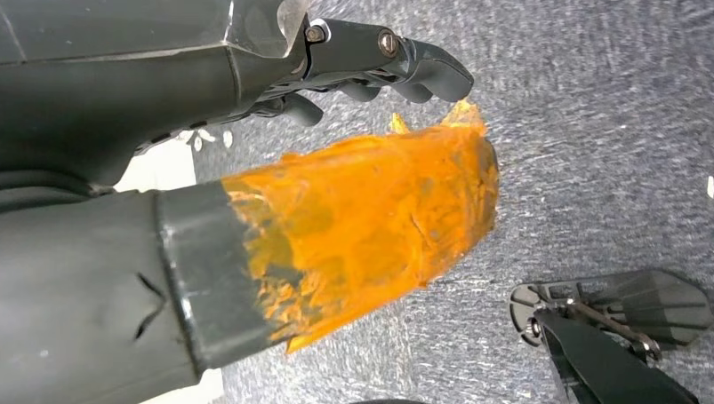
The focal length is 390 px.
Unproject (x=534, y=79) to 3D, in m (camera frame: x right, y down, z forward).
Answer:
(0.253, -0.175, 0.541)

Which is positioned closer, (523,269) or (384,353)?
(523,269)

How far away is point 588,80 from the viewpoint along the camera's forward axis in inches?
19.44

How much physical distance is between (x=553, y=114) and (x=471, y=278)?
0.927 ft

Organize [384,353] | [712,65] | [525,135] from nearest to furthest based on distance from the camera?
[712,65], [525,135], [384,353]

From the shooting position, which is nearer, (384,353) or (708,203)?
(708,203)

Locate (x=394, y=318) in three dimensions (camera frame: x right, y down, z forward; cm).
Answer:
(7.4, 22.9, 75.7)

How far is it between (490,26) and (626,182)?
0.976ft

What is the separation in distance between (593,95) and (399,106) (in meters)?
0.318

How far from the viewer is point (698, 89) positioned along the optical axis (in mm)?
421

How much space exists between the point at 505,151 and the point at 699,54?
24.0 cm

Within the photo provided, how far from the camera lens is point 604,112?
48.4cm

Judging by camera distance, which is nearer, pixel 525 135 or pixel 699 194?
pixel 699 194

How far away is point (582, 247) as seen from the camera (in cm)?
51.3

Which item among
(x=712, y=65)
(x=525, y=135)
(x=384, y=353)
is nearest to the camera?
(x=712, y=65)

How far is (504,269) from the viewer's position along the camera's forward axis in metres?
0.592

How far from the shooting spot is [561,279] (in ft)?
1.754

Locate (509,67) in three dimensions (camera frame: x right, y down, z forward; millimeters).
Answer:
(226, -199, 564)

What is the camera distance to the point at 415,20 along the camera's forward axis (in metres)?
0.668

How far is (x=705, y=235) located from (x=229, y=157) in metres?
1.033

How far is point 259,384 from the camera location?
110.9cm

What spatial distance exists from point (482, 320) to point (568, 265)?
172 mm

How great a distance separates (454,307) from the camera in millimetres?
660
